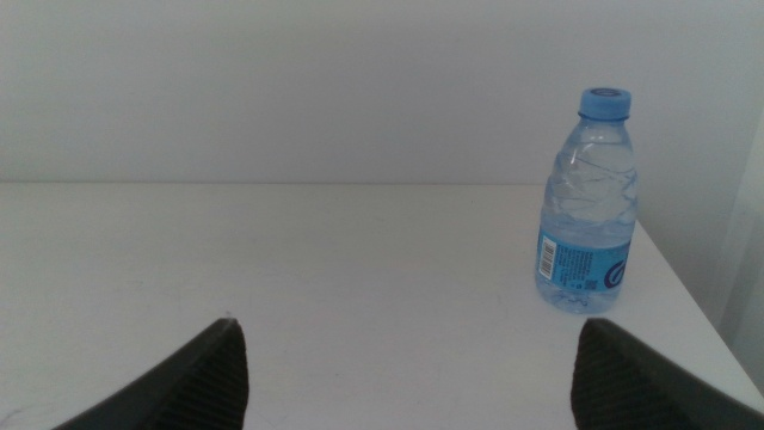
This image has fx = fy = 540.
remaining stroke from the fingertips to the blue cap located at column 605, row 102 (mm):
254
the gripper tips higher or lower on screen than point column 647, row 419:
higher
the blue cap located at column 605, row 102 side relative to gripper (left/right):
right
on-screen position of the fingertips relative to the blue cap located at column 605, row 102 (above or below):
below
